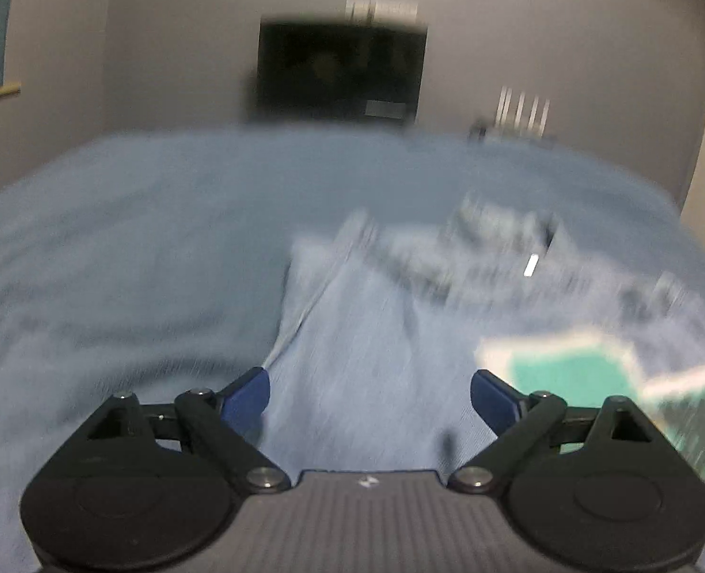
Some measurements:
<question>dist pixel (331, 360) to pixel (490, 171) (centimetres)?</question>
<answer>~73.4 cm</answer>
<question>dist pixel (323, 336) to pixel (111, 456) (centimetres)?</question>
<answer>~19.6 cm</answer>
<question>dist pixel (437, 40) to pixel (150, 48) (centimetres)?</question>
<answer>~176.6 cm</answer>
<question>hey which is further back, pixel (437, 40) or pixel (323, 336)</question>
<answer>pixel (437, 40)</answer>
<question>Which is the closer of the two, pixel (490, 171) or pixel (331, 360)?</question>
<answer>pixel (331, 360)</answer>
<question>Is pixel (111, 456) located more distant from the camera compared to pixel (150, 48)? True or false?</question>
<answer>false</answer>
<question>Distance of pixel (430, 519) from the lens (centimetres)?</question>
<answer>~4.8 cm</answer>
